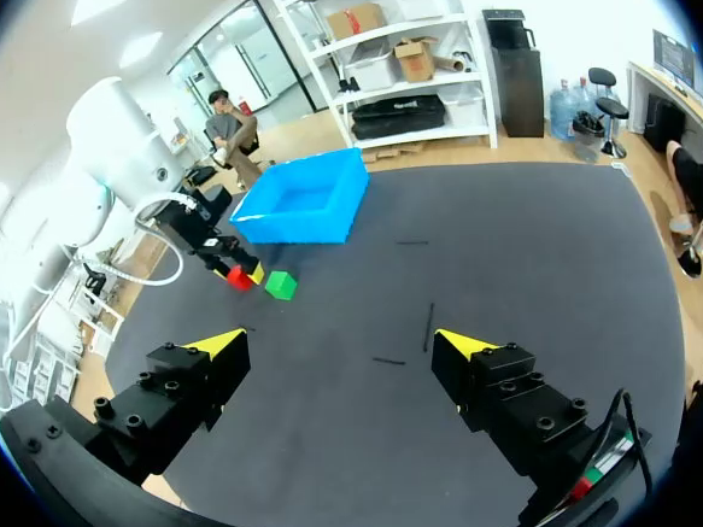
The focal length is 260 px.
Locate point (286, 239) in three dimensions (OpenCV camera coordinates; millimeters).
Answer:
(-112, -41, 431)

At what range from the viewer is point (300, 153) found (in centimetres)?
246.9

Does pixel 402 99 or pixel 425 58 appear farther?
pixel 402 99

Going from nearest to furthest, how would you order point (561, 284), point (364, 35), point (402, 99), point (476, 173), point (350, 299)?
1. point (561, 284)
2. point (350, 299)
3. point (476, 173)
4. point (364, 35)
5. point (402, 99)

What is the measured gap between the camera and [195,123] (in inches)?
143.93

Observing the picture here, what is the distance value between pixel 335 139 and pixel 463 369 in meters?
2.661

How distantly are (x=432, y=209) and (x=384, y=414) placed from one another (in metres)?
0.289

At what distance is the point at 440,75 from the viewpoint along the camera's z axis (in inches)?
47.65

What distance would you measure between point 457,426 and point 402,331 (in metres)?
0.125

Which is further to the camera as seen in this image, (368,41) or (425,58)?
(368,41)

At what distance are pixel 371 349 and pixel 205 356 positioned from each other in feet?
0.731

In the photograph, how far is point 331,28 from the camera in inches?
44.12

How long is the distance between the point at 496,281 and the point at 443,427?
0.560 feet

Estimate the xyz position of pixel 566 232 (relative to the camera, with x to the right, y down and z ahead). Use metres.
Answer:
(0.287, -0.036, 0.250)

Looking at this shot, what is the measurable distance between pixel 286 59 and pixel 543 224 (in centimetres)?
389.9

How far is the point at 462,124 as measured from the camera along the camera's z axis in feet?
4.818

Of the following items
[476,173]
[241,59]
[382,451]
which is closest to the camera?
[382,451]

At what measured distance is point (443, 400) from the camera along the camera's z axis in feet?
0.696

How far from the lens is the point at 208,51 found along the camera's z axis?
264.5 cm

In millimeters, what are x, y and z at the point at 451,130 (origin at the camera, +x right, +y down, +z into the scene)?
(712, -924, 1527)

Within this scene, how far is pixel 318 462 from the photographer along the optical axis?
210mm

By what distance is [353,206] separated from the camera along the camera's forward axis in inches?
16.14

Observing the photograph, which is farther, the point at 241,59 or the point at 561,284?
the point at 241,59
